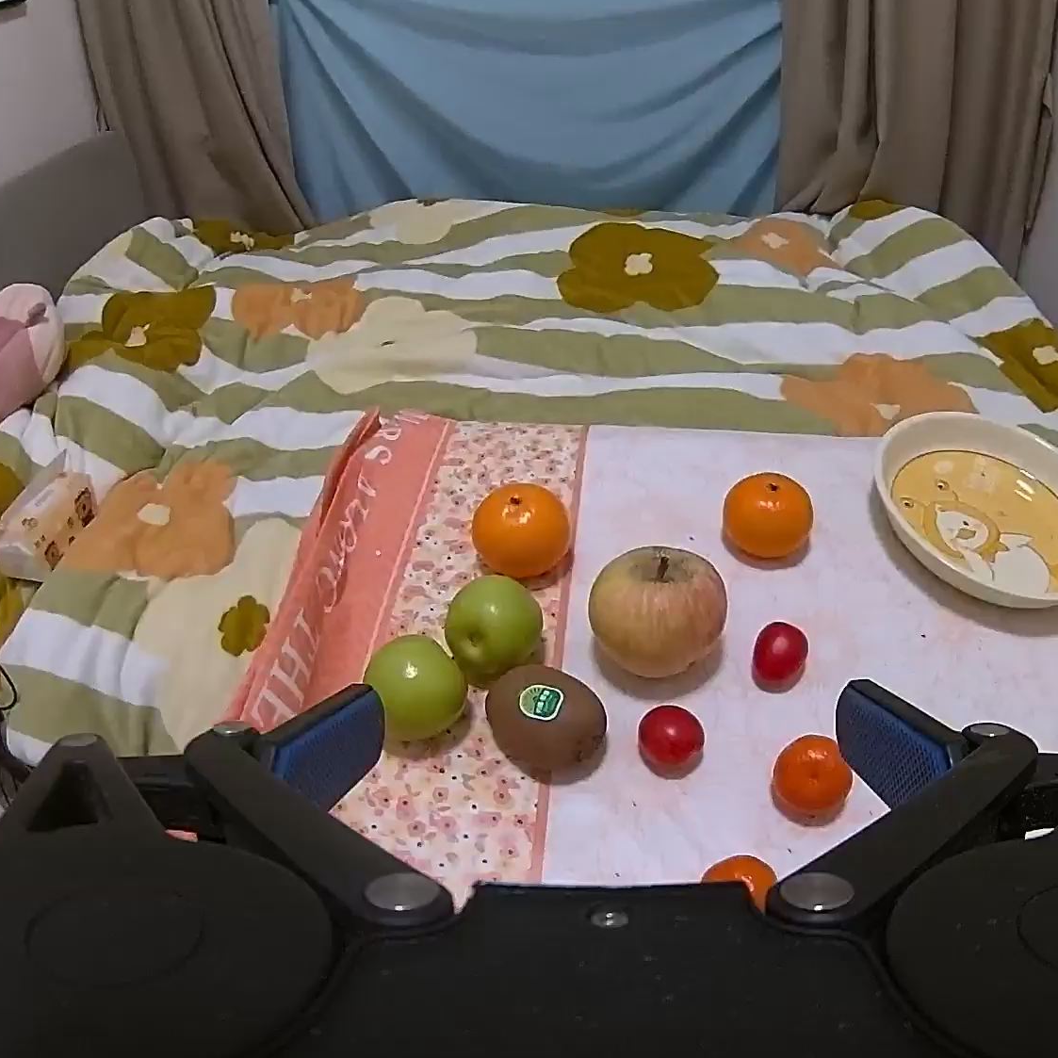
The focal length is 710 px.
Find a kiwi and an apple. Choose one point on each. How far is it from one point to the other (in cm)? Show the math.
Kiwi: at (545, 720), depth ≈ 32.9 cm
Apple: at (659, 600), depth ≈ 35.4 cm
Difference in the image plane ≈ 7.9 cm
Depth difference = 35.4 - 32.9 = 2.5 cm
Straight-line distance = √(difference in the image plane² + depth difference²) = √(7.9² + 2.5²) = 8.3 cm
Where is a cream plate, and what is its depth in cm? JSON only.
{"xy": [995, 511], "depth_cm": 47.7}
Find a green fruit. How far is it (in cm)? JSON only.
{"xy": [492, 630], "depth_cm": 36.3}
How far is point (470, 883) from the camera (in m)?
0.299
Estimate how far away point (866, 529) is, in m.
0.471
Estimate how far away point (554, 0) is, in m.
1.222
